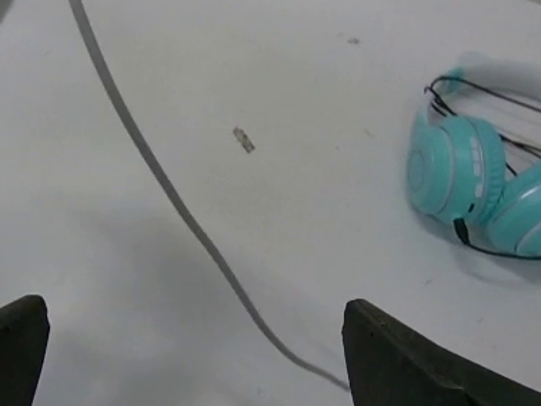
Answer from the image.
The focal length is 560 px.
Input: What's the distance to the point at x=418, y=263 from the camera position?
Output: Roughly 464 mm.
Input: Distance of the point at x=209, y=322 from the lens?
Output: Roughly 431 mm.
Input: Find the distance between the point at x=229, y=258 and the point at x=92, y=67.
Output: Roughly 260 mm.
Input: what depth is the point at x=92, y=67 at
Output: Roughly 569 mm.
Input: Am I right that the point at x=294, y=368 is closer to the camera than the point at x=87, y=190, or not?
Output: Yes.
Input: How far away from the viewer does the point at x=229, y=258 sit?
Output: Roughly 461 mm.
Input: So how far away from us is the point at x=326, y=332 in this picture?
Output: Roughly 431 mm.
